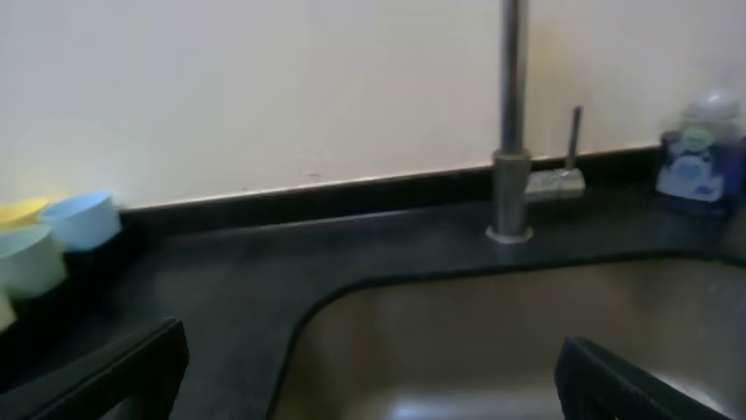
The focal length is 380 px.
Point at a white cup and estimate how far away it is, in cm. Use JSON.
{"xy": [32, 264], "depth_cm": 38.1}
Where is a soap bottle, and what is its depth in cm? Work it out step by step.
Location: (701, 174)
Edges: (696, 212), (708, 91)
Size in the image = sqrt((708 - 696)^2 + (212 - 91)^2) = 122 px
Physical size ≈ 13.0 cm
Distance = focal length * physical size / size in the image = 380 * 13.0 / 122 = 40.5 cm
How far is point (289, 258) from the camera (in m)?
0.450
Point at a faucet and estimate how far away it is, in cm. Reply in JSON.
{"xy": [519, 186], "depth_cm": 39.9}
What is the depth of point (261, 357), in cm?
32.1
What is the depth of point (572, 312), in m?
0.410
